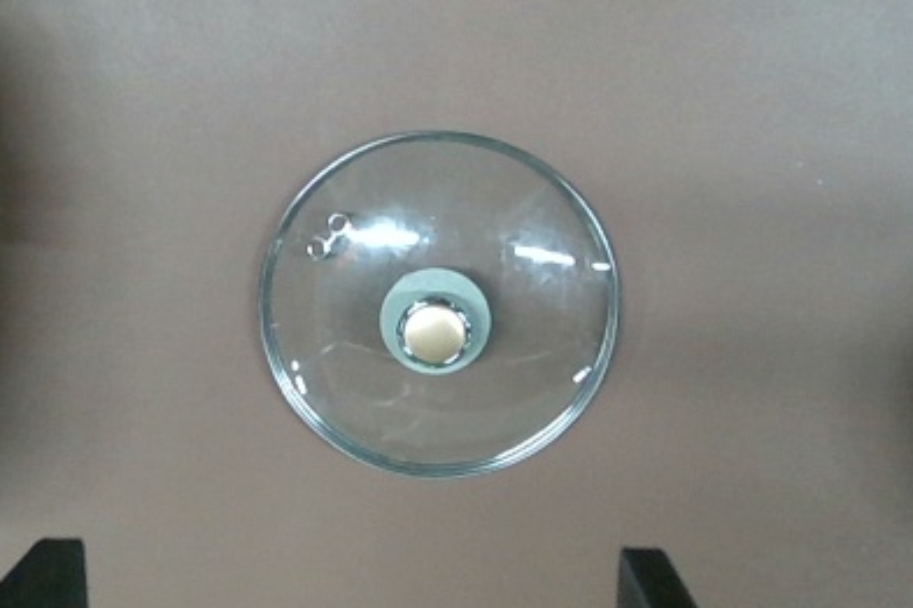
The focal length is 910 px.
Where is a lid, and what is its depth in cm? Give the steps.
Pixel: (441, 280)
Opposite edges: (262, 305), (618, 305)
Size in pixels = 618 − 262 = 356 px
Actual size ≈ 24.1 cm
Depth = focal length × actual size / size in pixels = 910 × 24.1 / 356 = 61.6 cm
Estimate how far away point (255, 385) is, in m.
0.628
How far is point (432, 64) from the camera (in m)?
0.582
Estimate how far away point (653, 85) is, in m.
0.581
